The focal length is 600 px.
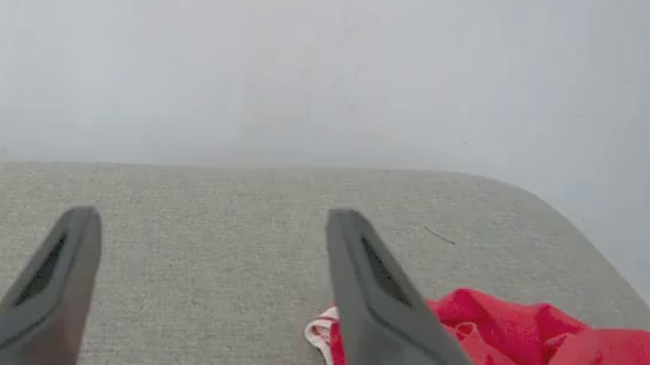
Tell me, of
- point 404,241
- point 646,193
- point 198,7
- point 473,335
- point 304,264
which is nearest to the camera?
point 473,335

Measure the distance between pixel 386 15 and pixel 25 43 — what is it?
0.303 meters

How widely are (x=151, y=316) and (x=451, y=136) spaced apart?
0.389m

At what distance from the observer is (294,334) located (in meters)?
0.303

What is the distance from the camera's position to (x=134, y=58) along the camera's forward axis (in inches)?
19.06

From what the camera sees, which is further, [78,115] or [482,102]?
[482,102]

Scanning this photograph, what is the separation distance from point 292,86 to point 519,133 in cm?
23.1

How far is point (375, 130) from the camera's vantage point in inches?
22.86

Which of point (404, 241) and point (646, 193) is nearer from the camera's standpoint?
point (404, 241)

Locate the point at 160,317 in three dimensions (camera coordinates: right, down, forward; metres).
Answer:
(-0.081, 0.067, 0.289)

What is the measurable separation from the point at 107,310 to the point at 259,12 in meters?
0.290

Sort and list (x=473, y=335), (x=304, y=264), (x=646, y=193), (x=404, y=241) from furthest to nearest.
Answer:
1. (x=646, y=193)
2. (x=404, y=241)
3. (x=304, y=264)
4. (x=473, y=335)

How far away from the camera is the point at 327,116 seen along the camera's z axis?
56.0 centimetres

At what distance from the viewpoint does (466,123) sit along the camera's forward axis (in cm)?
59.5

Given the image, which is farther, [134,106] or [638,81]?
[638,81]

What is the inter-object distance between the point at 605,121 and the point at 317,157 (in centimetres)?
28.0

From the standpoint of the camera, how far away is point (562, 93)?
0.596 m

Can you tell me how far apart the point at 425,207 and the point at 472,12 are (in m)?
0.191

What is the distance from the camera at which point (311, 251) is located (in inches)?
14.19

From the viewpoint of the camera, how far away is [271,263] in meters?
0.344

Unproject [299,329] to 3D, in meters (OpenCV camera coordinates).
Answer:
(-0.014, 0.074, 0.306)

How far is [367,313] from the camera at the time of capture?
8.8 cm

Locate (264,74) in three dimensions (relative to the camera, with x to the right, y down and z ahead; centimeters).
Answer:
(-5.3, -9.5, 52.1)
